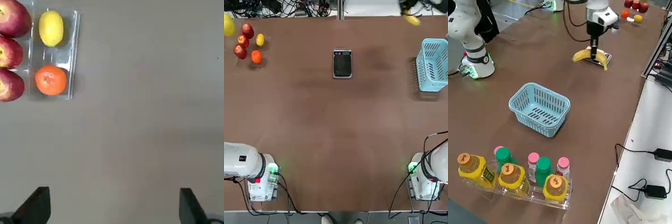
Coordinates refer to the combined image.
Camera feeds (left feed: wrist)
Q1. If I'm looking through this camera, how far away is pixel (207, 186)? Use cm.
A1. Approx. 63.5 centimetres.

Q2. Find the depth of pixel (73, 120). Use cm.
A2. Approx. 64.6 centimetres.

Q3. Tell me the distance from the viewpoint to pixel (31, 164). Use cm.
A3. Approx. 67.7 centimetres.

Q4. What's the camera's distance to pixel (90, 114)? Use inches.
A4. Approx. 25.1 inches.

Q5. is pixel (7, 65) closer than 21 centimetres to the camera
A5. No.

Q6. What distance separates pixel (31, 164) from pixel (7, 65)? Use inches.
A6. Approx. 12.5 inches.

